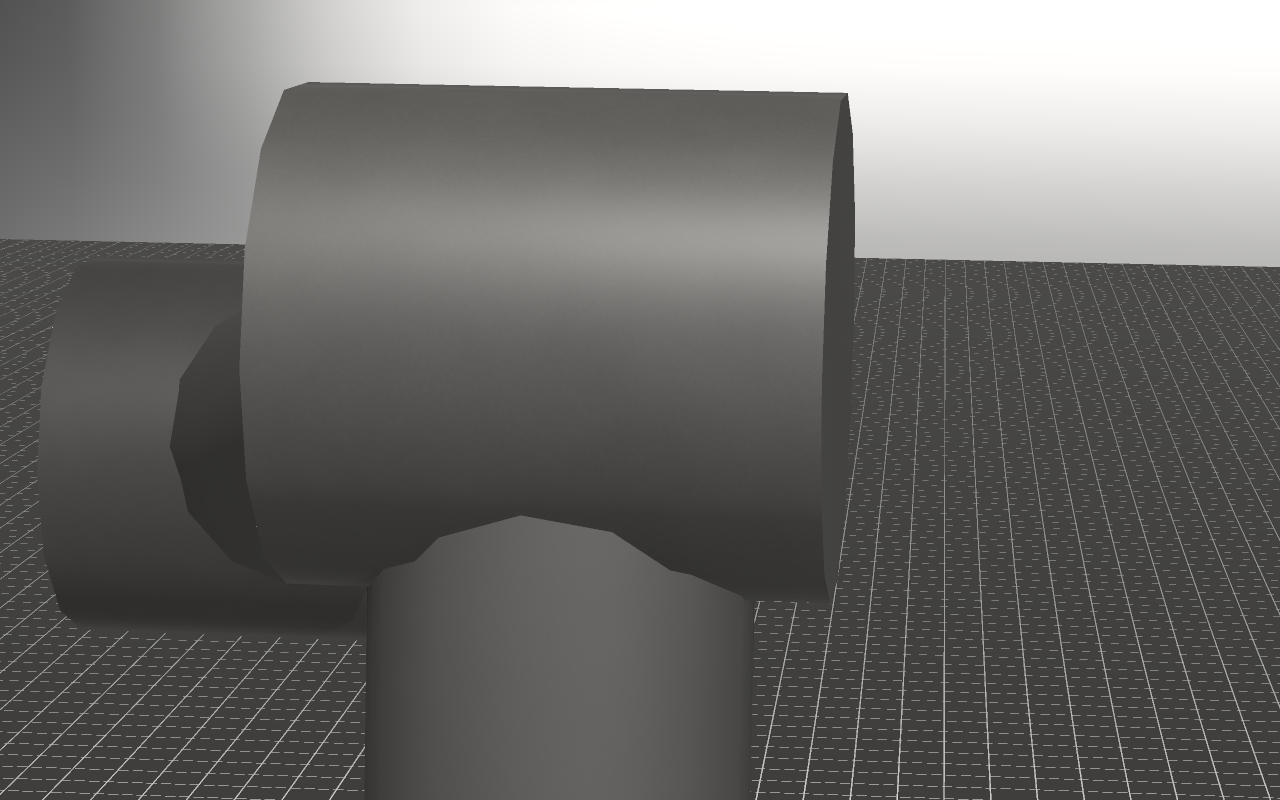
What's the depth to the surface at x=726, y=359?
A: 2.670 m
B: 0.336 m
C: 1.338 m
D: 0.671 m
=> D: 0.671 m
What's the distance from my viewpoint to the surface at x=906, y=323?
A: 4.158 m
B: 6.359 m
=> A: 4.158 m
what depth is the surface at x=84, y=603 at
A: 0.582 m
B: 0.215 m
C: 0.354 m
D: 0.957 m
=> D: 0.957 m
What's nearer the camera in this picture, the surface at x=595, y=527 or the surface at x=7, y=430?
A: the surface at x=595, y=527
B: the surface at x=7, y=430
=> A: the surface at x=595, y=527
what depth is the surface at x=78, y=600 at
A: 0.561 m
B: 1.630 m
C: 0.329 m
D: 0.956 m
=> D: 0.956 m
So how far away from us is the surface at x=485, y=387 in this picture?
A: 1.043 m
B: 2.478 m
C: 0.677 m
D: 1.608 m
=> C: 0.677 m
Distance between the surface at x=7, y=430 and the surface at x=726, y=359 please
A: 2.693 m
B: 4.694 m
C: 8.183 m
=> A: 2.693 m
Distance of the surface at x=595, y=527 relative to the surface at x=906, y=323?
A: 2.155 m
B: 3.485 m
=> B: 3.485 m
